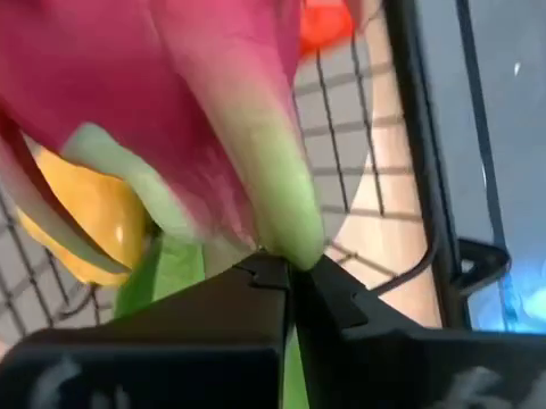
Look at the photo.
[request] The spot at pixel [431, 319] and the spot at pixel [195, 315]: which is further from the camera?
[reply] the spot at pixel [431, 319]
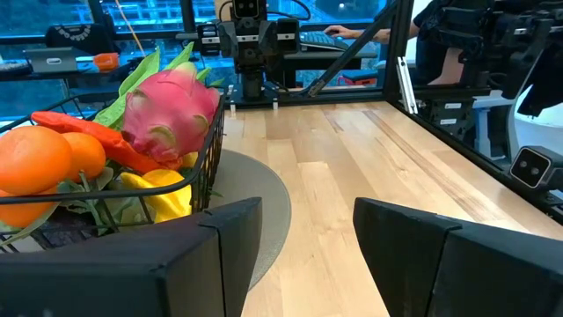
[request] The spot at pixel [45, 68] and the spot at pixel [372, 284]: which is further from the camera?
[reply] the spot at pixel [45, 68]
